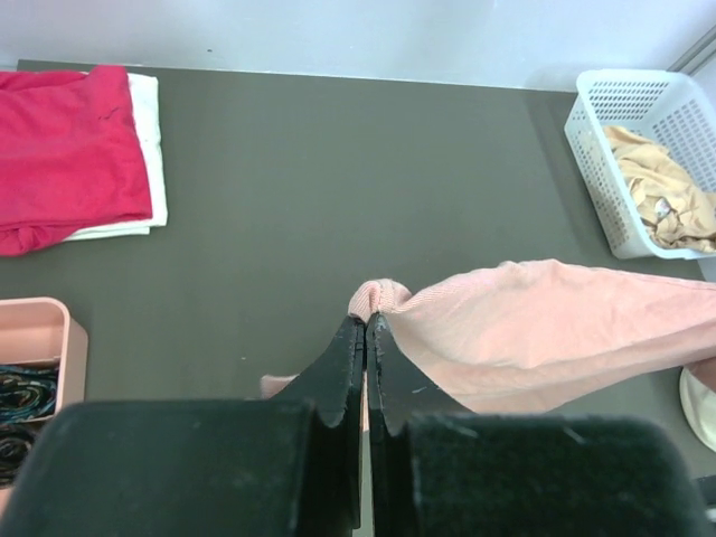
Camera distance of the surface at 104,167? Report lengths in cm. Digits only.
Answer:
55.5
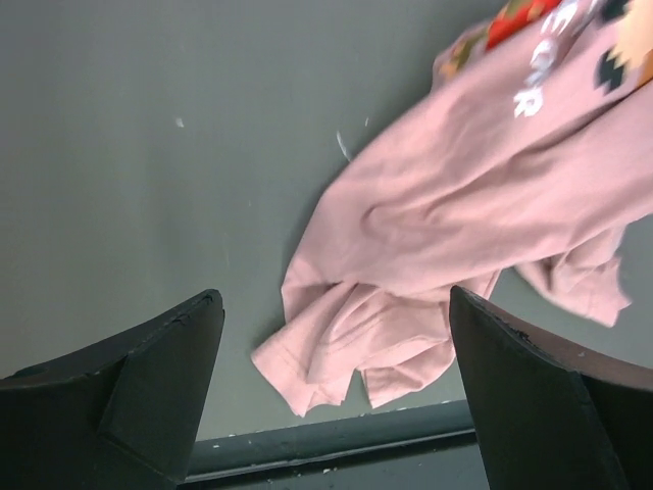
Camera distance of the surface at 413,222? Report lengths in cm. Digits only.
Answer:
27.8
